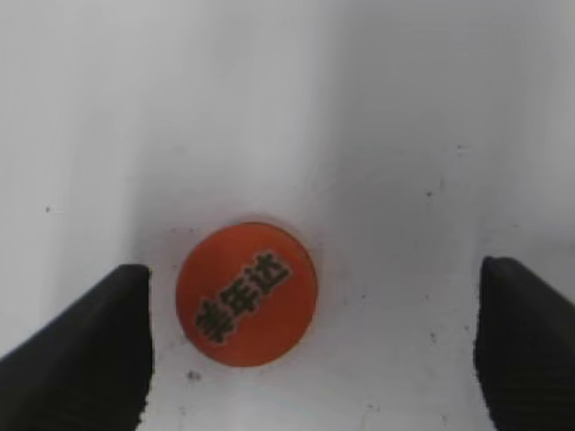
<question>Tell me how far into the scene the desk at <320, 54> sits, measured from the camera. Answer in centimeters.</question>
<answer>Close to 14.1 cm.</answer>
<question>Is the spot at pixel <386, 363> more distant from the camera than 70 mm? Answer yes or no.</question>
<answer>Yes.</answer>
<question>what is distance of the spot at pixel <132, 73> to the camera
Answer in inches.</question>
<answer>Maybe 5.7 in.</answer>
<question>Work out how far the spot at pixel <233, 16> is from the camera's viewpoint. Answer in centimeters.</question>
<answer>Maybe 14.3 cm.</answer>
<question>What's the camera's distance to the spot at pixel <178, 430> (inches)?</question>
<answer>Estimated at 5.9 in.</answer>
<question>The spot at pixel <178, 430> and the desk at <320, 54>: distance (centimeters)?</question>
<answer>They're about 9.4 cm apart.</answer>
